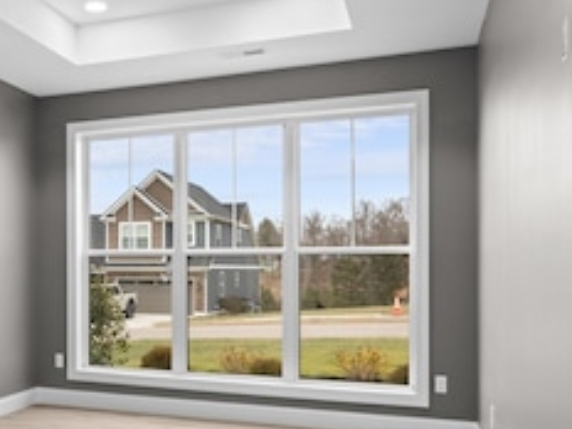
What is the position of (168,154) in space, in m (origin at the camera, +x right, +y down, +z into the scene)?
(-0.97, -0.49, 6.12)

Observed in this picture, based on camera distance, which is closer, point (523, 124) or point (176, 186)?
point (523, 124)

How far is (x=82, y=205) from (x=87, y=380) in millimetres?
1474

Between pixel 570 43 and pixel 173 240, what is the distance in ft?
13.6

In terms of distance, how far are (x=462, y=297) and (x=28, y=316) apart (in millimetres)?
3278

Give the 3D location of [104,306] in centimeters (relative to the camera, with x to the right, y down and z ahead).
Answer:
(-153, 78, 615)

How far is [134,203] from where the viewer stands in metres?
6.16

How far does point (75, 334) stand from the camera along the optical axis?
594cm

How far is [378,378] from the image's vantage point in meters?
5.70

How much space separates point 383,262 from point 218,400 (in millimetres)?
1581

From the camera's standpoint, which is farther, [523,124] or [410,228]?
[410,228]

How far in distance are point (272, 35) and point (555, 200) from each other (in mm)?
2878

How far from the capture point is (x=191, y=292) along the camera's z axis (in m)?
6.01

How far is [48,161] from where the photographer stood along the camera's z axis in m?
6.09

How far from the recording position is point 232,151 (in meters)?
6.00

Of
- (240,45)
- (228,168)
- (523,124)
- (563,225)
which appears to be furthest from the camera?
(228,168)

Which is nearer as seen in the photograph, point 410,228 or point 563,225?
point 563,225

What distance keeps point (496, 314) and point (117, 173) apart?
10.9ft

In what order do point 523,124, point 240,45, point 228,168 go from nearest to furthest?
point 523,124, point 240,45, point 228,168

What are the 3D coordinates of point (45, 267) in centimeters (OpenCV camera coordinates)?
(-202, 44, 605)

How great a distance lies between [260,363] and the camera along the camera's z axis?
5867 mm

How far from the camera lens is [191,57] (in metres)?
5.27

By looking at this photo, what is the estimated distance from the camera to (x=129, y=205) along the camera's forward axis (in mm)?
6168
